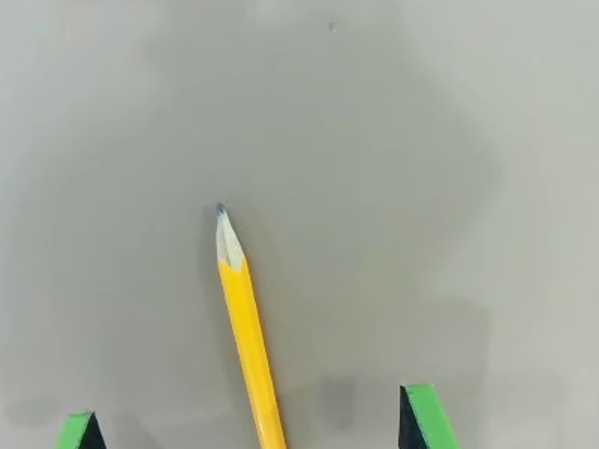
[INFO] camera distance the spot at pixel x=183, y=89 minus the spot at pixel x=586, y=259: -2.3 cm
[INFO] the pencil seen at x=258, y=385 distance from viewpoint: 14.9 cm
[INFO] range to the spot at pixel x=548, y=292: 15.6 cm
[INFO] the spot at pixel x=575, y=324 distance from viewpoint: 16.1 cm
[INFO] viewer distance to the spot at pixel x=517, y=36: 13.1 cm
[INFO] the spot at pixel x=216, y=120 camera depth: 13.3 cm
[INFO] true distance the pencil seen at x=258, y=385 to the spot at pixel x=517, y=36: 11.9 cm
